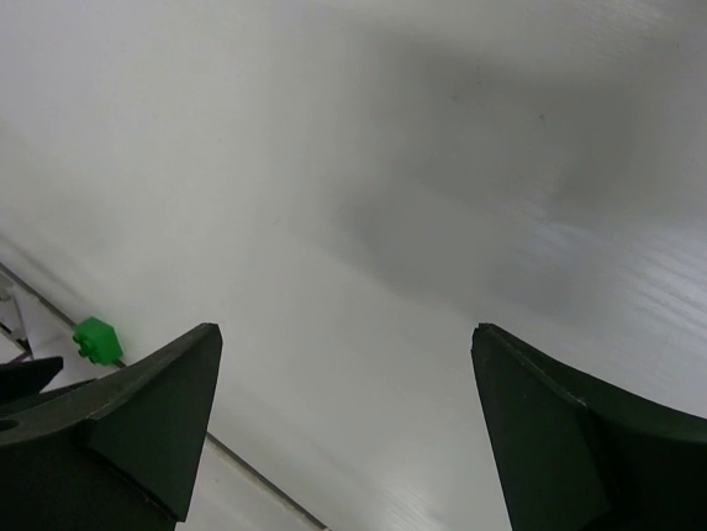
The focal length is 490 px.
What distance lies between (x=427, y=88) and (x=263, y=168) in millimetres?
94

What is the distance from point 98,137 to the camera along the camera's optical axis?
0.298m

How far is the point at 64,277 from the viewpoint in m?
0.422

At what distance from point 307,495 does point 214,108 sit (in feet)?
0.933

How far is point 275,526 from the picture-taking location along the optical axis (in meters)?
0.410

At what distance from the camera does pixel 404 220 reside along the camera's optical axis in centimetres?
20.4

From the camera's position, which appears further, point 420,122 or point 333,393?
point 333,393

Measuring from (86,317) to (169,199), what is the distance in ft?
0.710

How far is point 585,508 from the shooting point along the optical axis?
0.261 ft

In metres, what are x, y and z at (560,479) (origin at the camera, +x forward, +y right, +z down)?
(0.089, 0.038, 0.040)

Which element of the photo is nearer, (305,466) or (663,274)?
(663,274)

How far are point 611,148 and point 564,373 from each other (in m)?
0.086

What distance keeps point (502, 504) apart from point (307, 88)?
0.741 feet

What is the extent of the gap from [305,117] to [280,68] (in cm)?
2.2

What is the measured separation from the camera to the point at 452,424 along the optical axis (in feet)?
0.800

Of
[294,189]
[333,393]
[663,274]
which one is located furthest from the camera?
[333,393]

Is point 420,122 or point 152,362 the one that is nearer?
point 152,362

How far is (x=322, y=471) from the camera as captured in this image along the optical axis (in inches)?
13.19

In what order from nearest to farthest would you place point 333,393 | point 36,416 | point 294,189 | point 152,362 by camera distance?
point 36,416
point 152,362
point 294,189
point 333,393

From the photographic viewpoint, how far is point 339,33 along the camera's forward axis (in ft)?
0.595

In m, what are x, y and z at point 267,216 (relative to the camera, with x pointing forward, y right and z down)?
(0.248, -0.044, -0.025)

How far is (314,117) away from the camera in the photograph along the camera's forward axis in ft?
0.671

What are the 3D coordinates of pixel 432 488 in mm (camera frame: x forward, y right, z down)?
(277, 45, 128)
